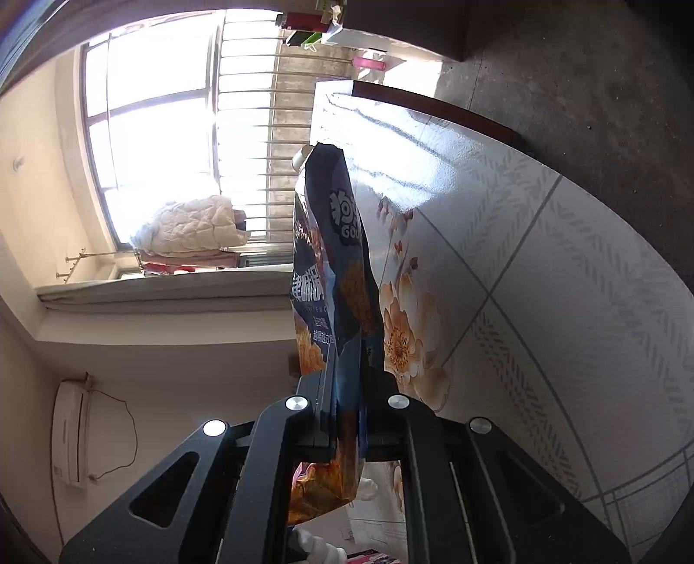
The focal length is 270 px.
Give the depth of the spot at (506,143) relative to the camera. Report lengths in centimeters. 50.3 cm from the camera.
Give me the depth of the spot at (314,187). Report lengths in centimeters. 9.2 cm.
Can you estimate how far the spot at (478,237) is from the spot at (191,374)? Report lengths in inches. Best guess: 69.5 in.
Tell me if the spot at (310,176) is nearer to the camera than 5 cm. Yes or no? No.
